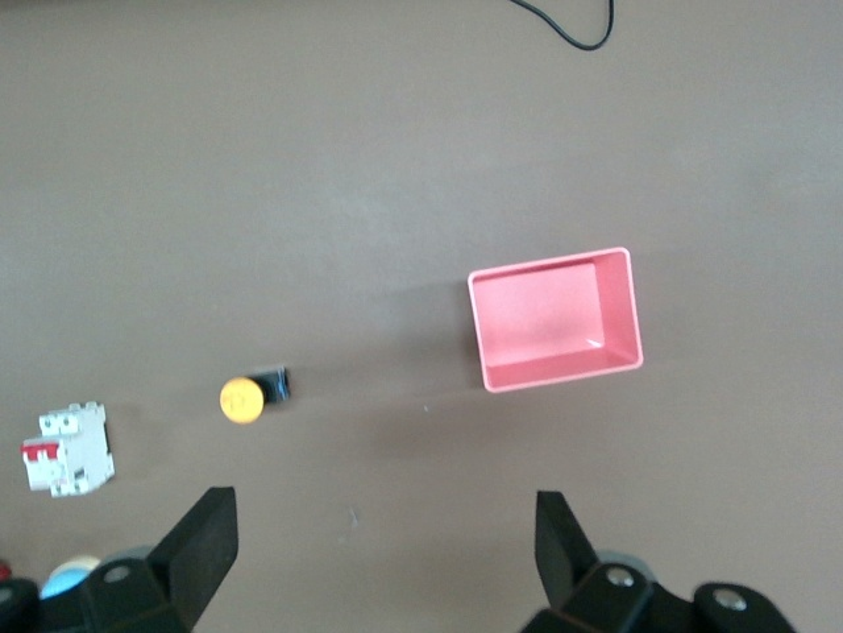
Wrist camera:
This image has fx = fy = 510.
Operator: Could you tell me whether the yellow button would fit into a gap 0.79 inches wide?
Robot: No.
